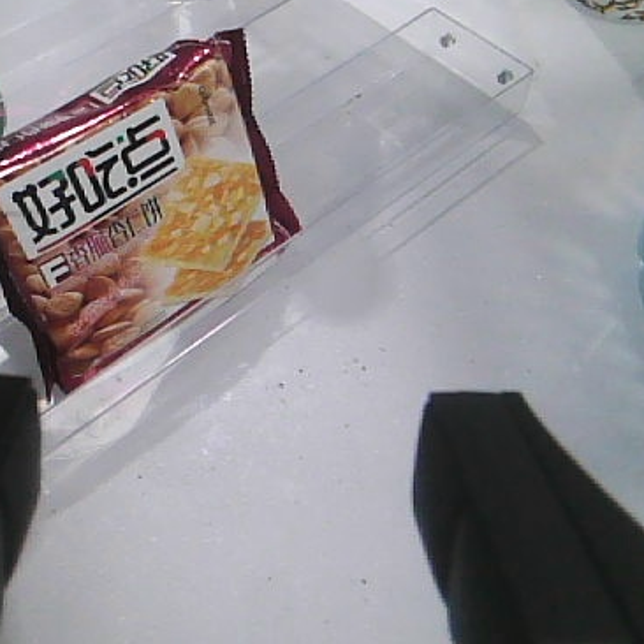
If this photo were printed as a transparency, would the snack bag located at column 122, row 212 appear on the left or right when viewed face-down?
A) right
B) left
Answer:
A) right
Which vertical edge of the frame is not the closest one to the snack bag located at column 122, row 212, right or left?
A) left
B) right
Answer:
B) right
